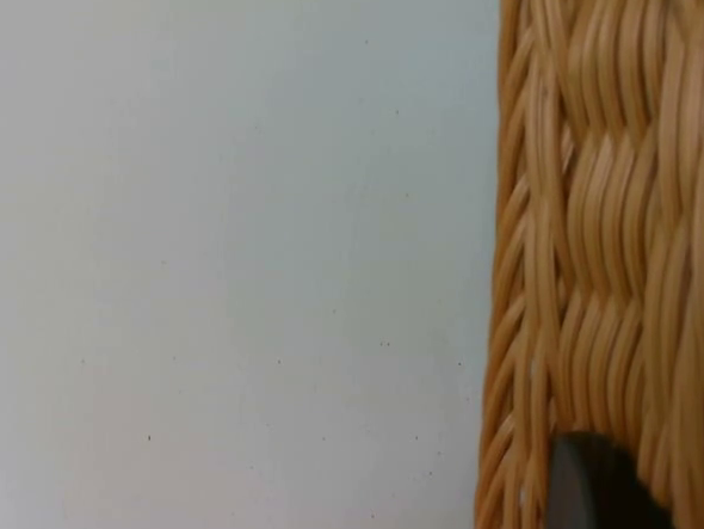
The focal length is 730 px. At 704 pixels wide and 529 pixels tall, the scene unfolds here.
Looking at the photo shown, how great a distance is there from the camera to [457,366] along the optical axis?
273 millimetres

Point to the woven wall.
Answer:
(610, 238)

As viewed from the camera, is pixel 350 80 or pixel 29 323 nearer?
pixel 29 323

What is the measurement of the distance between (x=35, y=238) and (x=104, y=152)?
0.032 meters

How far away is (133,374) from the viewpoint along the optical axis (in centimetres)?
21.7

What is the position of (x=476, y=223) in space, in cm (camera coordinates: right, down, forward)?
(4.8, -1.6, 28.3)

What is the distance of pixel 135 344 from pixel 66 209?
4.4 cm

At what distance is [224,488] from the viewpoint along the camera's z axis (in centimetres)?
22.7

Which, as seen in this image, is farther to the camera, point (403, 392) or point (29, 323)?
point (403, 392)

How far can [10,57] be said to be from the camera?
21.0 centimetres

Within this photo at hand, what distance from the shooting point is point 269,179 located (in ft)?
0.800

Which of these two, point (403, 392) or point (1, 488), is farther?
point (403, 392)

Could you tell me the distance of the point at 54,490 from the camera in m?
0.205

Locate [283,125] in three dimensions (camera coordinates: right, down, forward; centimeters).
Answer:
(-2.3, -4.7, 24.8)

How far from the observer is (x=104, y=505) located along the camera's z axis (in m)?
0.210

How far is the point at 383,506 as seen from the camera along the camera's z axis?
0.830ft

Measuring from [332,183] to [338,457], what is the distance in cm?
9.4

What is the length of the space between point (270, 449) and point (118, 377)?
0.175 ft
